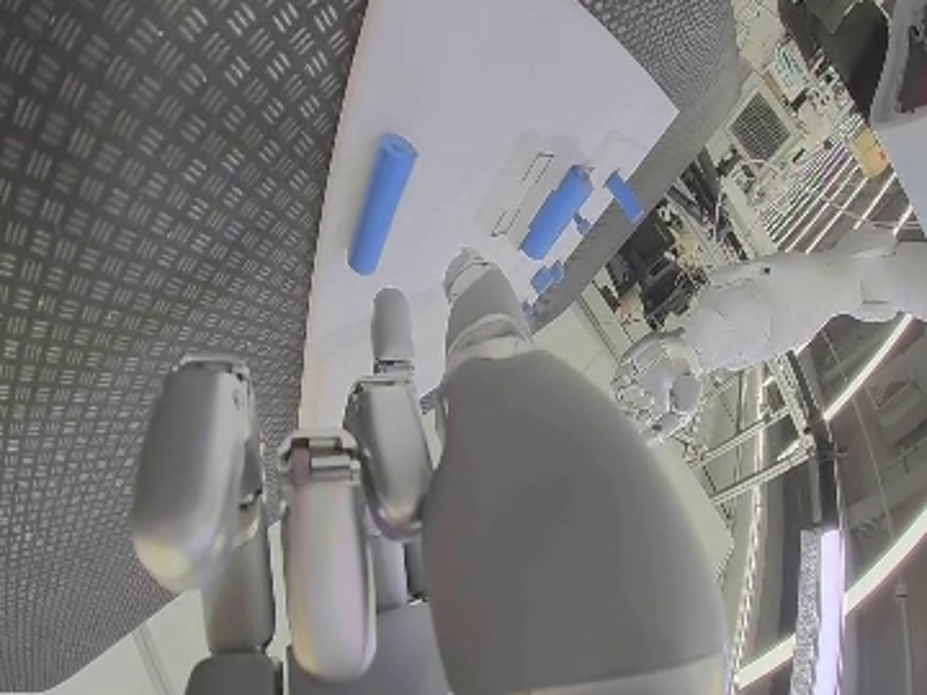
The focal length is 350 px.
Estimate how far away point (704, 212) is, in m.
0.658
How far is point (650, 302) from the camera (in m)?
1.594
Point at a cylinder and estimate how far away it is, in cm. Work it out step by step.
Position in the image: (384, 202)
Edges: (362, 275), (400, 138)
Apparent size = √((400 - 362)² + (275 - 138)²) = 142 px
Physical size ≈ 5.7 cm
Depth = focal length × physical size / apparent size = 350 × 5.7 / 142 = 14.0 cm
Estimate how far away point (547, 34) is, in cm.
13.1
